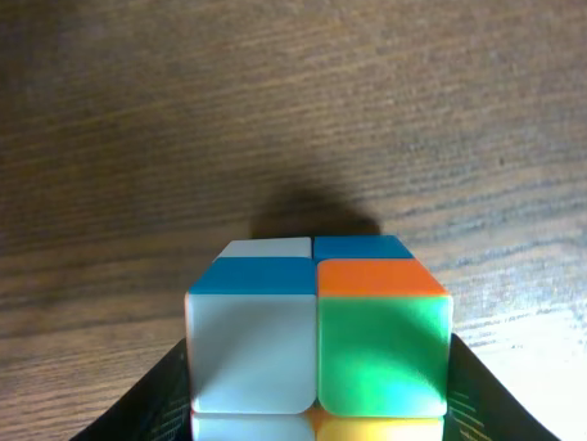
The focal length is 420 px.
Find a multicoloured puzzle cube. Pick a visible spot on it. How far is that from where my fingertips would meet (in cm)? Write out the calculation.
Where the fingertips would meet: pixel (299, 361), depth: about 9.5 cm
Multicoloured puzzle cube: pixel (320, 313), depth: about 8.1 cm
Ahead = object depth - fingertip depth = 8.1 - 9.5 = -1.4 cm
Right of the fingertips: about 0.4 cm
Down from the fingertips: about -1.5 cm
Straight-line distance = sqrt(ahead^2 + right^2 + down^2) = sqrt((-1.4)^2 + 0.4^2 + (-1.5)^2) = 2.1 cm
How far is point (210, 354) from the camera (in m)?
0.082
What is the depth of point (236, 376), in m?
0.082
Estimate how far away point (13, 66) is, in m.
0.129
